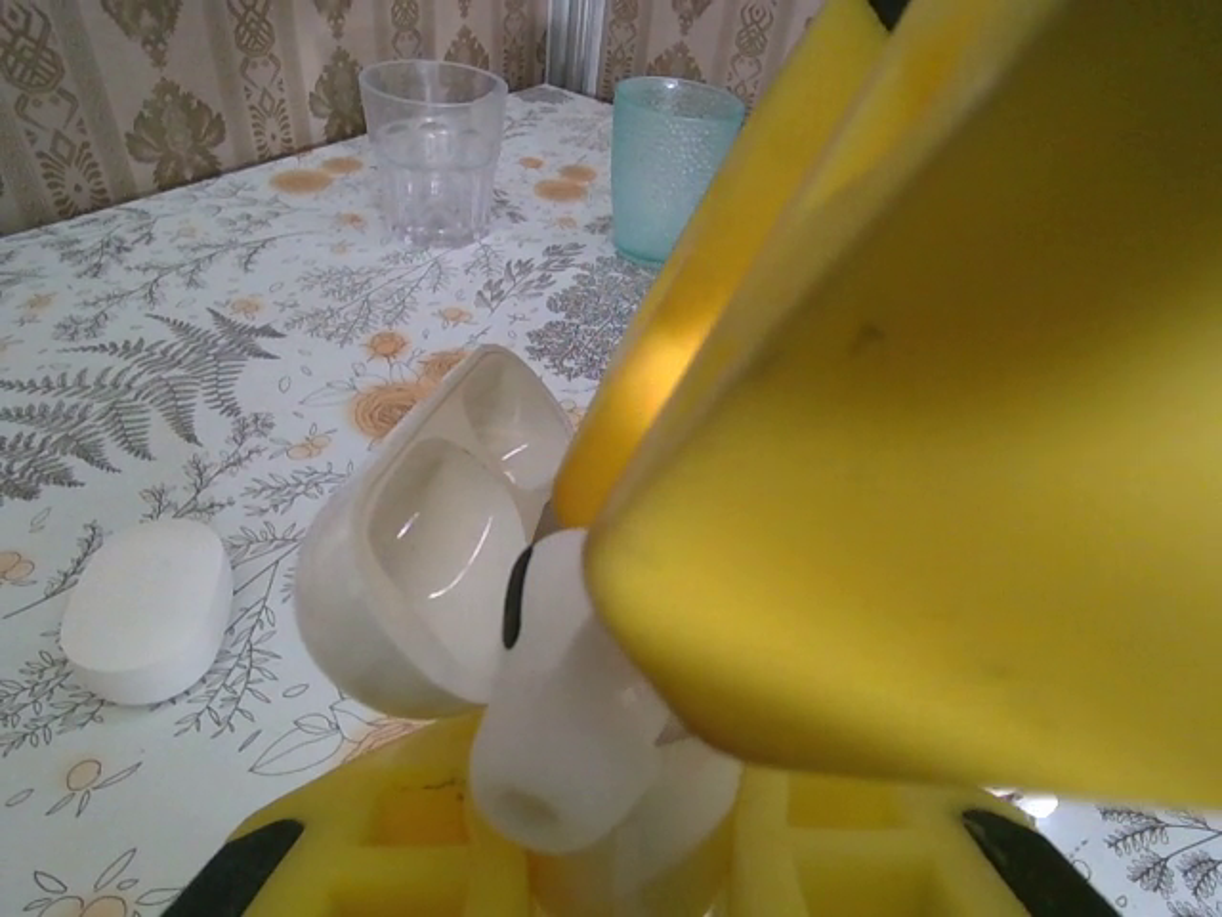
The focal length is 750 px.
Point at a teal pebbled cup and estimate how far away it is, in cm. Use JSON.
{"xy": [669, 163], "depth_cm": 42.6}
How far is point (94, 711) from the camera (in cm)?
22.1
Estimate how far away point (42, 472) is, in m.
0.29
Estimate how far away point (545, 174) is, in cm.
57.6
